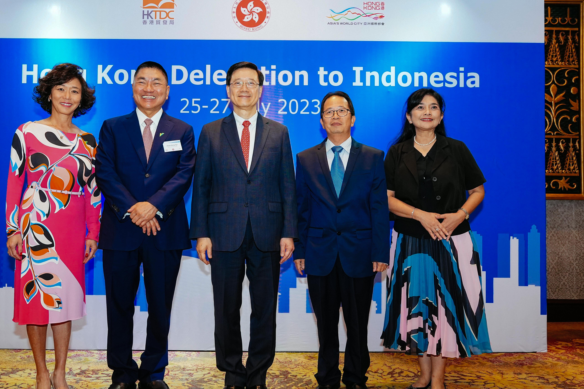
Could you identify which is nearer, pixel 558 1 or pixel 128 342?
pixel 128 342

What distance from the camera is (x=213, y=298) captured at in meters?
3.11

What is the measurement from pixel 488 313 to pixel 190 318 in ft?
7.60

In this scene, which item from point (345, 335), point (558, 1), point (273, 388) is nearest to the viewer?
point (273, 388)

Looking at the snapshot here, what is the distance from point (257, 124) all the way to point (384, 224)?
0.90m

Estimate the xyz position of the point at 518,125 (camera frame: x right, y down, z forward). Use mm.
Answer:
(1765, -544, 3833)

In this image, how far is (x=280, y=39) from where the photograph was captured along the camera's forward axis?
3701 millimetres

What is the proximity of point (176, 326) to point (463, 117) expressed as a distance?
2.78 m

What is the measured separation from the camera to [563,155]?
193 inches

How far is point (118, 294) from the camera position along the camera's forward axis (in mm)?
2547

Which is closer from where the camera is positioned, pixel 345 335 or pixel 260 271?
pixel 260 271

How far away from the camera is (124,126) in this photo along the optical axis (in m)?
2.62

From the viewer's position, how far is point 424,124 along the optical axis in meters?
2.77

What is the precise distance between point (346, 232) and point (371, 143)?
133 centimetres

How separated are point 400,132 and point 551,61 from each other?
7.25 ft

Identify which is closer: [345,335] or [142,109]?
[142,109]

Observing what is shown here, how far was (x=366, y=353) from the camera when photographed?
107 inches

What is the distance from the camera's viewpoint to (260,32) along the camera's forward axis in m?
3.69

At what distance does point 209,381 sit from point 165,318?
0.66 m

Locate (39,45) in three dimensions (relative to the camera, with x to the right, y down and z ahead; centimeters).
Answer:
(-197, -116, 355)

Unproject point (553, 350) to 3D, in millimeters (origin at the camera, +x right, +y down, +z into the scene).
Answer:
(2058, 1227, 3934)

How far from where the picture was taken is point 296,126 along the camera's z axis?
12.3 feet

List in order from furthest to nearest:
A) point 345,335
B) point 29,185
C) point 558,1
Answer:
point 558,1 > point 345,335 > point 29,185
